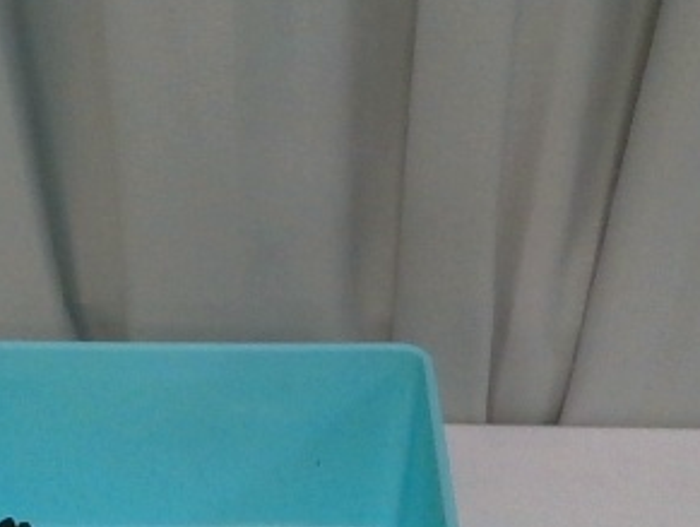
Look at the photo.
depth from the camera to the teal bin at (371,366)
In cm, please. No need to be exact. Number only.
42
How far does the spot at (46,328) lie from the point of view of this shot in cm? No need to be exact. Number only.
49
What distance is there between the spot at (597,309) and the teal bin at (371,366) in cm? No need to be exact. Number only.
14
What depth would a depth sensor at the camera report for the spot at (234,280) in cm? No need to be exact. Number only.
48
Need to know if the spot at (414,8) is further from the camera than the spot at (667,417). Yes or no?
no
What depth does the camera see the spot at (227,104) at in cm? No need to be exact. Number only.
43
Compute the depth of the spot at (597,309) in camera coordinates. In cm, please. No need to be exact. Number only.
49
